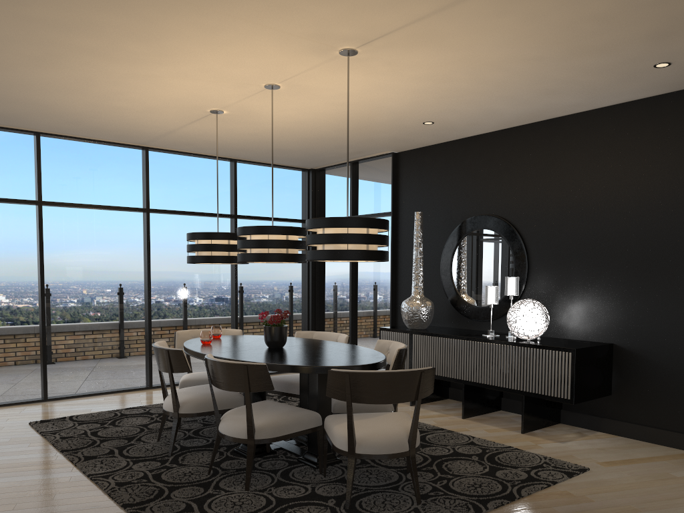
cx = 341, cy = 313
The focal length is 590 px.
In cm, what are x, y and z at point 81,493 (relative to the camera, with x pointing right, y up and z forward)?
(-157, -109, 356)

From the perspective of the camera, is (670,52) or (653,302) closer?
(670,52)

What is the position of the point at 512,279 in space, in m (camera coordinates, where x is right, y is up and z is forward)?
(1.55, 0.30, 5.35)

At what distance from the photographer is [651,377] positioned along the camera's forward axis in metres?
4.70

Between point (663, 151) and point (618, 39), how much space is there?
4.59ft

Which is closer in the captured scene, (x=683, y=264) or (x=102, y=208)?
(x=683, y=264)

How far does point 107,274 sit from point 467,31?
4634 millimetres

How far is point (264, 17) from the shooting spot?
3235mm

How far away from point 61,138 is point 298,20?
3.87 meters

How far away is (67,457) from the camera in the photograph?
4.25 m

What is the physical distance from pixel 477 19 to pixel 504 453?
9.57 feet

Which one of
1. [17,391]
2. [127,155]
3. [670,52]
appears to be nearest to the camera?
[670,52]

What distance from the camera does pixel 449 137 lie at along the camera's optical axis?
6.08 m

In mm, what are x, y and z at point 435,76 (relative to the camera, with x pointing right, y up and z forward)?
(661, 1678, 4183)

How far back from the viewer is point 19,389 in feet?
19.6

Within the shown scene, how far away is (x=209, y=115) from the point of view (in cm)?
525

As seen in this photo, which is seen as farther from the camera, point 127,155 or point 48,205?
point 127,155

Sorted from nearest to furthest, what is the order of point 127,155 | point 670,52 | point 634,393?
1. point 670,52
2. point 634,393
3. point 127,155

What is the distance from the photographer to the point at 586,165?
16.6 ft

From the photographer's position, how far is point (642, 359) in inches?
187

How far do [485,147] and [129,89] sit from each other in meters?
3.33

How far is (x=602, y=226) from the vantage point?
4.96 meters

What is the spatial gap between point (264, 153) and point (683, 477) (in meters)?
5.30
